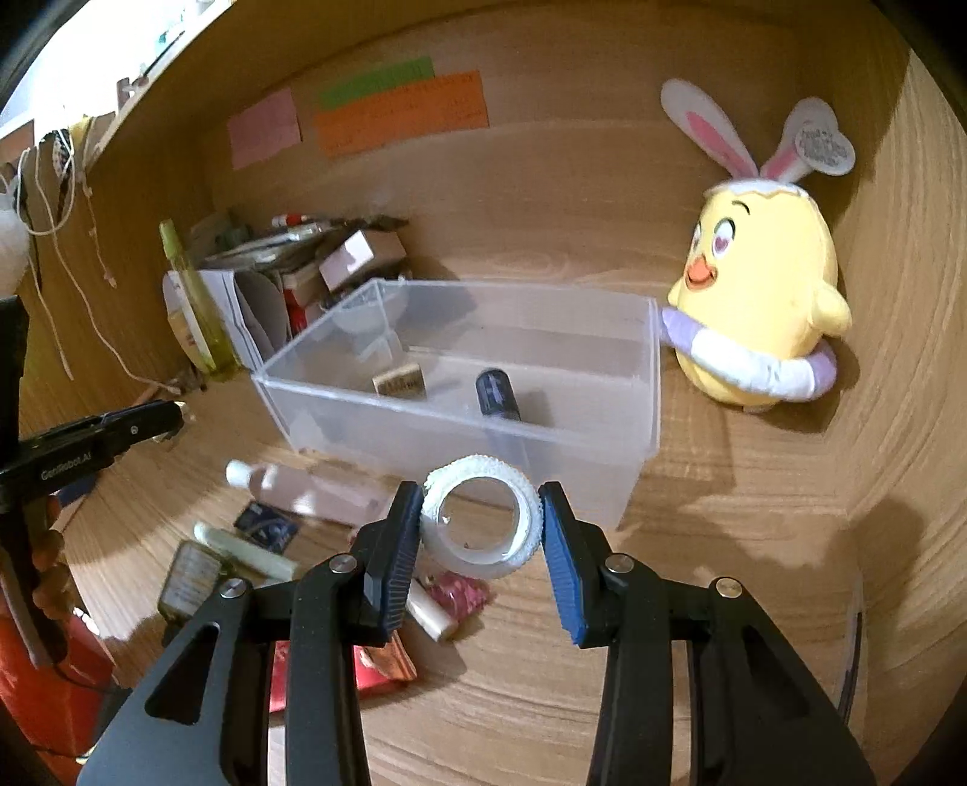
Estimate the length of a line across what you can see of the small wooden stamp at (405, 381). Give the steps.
Real size ~ 4.1 cm
Opposite edges: (374, 387), (423, 378)
Apparent size = sqrt((423 - 374)**2 + (387 - 378)**2) = 50 px
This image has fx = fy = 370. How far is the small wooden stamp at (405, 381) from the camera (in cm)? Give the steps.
Distance = focal length * real size / apparent size = 370 * 4.1 / 50 = 30.3 cm
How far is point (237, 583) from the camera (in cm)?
6.5
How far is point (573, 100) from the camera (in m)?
0.251
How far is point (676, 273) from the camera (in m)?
0.326
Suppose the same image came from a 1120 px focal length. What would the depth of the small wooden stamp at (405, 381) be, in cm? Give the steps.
Distance = focal length * real size / apparent size = 1120 * 4.1 / 50 = 91.8 cm
